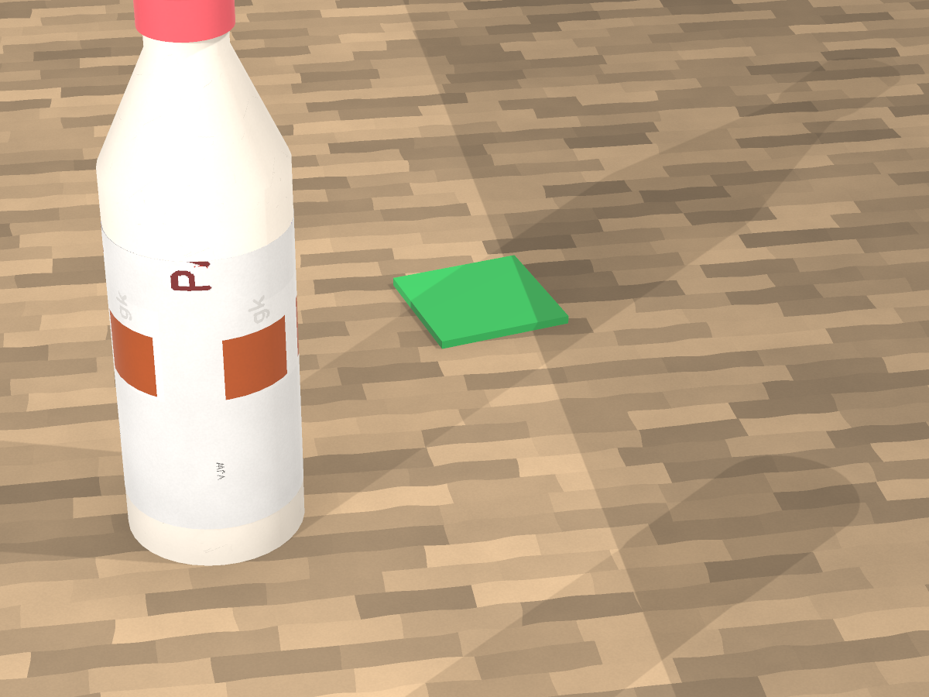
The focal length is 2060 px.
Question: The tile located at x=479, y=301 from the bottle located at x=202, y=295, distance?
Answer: 8.6 in.

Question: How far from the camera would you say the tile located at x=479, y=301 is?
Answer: 32.8 in.

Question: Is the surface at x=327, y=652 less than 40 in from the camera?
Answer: Yes.

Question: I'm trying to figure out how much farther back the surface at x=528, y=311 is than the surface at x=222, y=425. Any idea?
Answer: 6.6 in.

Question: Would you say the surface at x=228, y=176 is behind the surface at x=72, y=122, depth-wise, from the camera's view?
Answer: No.

